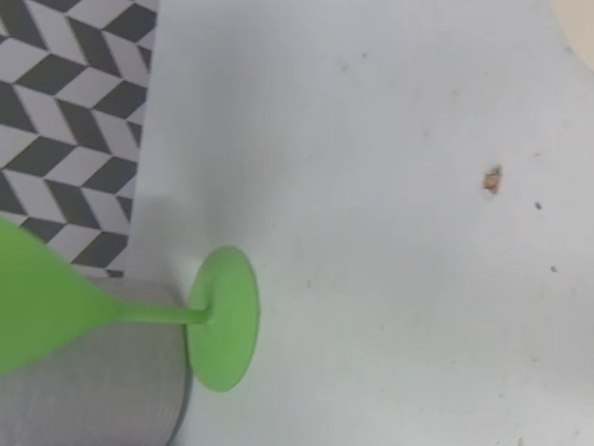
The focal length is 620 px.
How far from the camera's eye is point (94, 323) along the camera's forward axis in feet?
1.139

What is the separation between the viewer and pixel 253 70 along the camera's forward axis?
1.260ft

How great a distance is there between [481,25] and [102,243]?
0.382 meters

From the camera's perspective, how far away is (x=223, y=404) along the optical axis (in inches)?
14.38

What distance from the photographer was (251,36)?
38.9 centimetres

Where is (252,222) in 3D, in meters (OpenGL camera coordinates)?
(-0.020, -0.001, -0.363)

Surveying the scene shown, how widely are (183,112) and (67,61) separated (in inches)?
5.47

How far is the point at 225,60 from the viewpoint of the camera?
1.347 ft

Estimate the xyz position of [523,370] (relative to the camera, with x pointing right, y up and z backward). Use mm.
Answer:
(75, -46, -201)

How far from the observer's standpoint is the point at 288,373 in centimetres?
31.9

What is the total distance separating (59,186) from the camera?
0.544 meters

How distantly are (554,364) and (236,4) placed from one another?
0.937ft

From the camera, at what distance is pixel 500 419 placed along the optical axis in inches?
8.13

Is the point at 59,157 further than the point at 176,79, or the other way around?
the point at 59,157

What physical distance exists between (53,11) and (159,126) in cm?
12.5

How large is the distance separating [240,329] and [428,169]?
14.8cm

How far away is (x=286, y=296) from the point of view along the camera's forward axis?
0.329 meters

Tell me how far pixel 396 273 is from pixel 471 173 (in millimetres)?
53

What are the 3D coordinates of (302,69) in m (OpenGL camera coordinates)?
(0.007, 0.070, -0.344)
